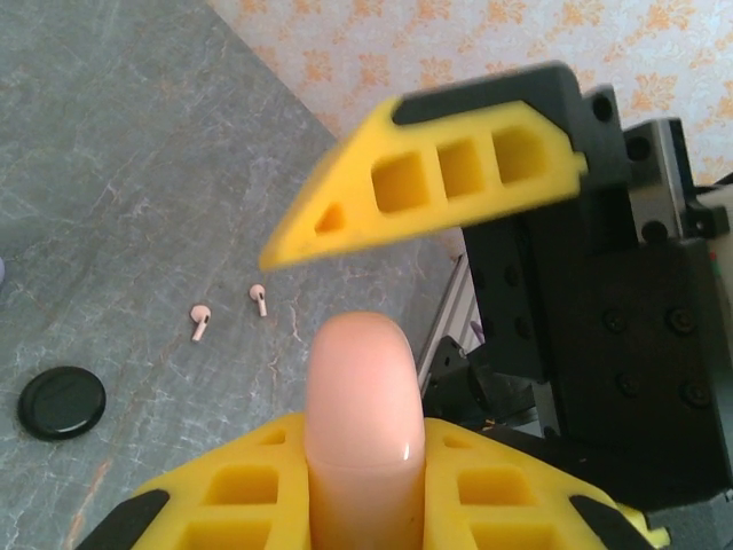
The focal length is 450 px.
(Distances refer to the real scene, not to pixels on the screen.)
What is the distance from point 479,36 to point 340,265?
36.1cm

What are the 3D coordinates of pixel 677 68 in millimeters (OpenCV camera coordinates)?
(385, -253, 543)

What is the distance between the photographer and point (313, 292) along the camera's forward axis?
505mm

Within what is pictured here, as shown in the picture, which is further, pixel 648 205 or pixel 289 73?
pixel 289 73

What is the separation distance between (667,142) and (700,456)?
0.231ft

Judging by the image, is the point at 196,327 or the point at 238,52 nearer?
the point at 196,327

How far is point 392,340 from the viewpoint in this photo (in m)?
0.080

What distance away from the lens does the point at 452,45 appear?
61.5cm

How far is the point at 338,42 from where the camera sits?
670 mm

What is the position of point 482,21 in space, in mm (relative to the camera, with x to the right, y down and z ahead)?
(160, -335, 588)

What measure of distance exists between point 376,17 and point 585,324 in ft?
2.100

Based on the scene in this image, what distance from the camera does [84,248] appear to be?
1.203 feet

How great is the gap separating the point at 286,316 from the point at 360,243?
0.391 m

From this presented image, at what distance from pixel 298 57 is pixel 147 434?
1.957 feet

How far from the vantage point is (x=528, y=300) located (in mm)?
131

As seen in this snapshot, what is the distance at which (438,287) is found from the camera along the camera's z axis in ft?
2.202

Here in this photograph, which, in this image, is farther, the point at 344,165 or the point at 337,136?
the point at 337,136

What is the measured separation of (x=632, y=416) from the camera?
11.0cm

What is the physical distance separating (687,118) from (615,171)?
2.023 feet

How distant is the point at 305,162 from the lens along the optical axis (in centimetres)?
61.5

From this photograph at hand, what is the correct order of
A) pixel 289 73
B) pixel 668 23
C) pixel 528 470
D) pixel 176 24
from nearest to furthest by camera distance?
1. pixel 528 470
2. pixel 668 23
3. pixel 176 24
4. pixel 289 73

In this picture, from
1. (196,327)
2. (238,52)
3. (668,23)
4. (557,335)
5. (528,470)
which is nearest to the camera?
(528,470)

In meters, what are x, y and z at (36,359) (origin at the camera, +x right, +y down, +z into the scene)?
(-0.225, 0.057, 0.308)
